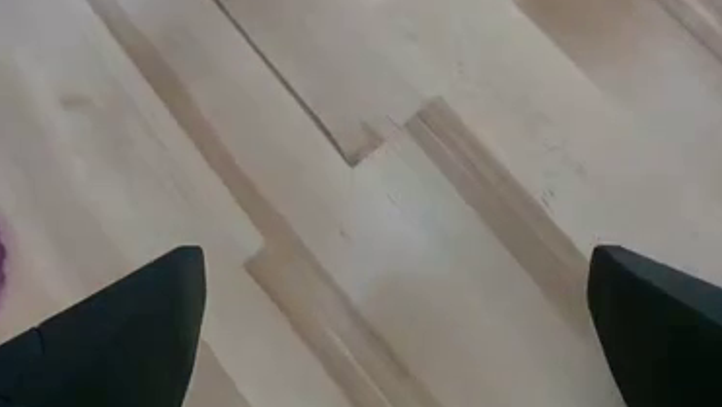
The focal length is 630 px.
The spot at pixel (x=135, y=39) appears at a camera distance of 26.8 centimeters.
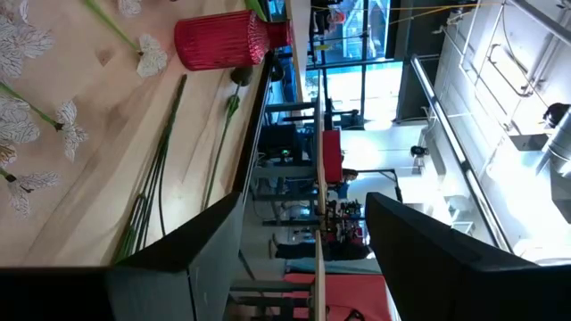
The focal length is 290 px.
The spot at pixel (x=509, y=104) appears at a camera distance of 303.4 centimeters.
